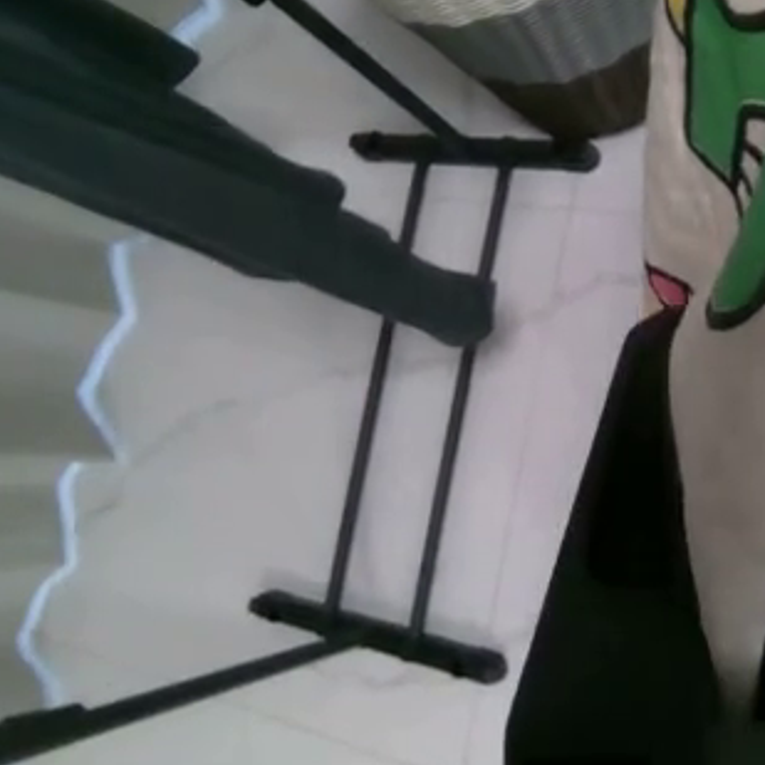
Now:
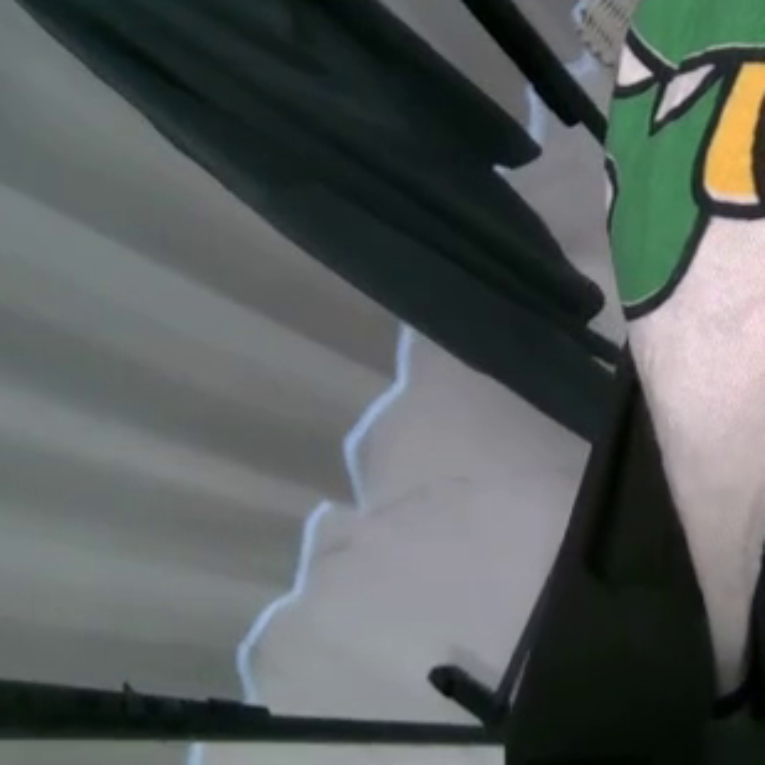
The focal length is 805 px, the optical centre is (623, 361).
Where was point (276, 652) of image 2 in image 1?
[65, 629]
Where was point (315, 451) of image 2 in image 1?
[46, 412]
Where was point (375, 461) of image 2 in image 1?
[122, 403]
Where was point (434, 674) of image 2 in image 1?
[255, 604]
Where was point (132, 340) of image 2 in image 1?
out of view
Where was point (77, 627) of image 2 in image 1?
out of view
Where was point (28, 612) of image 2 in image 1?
out of view
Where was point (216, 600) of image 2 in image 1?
out of view
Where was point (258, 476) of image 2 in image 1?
out of view
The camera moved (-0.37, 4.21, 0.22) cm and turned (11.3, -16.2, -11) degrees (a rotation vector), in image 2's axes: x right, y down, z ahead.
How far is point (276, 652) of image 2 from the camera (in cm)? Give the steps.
Same point in image 1: (65, 629)
Lens distortion: too large to triangulate
Depth by eye ≈ 140.3 cm
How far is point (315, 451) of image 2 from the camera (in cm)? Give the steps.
Same point in image 1: (46, 412)
Lens distortion: too large to triangulate
Depth by eye ≈ 143.3 cm
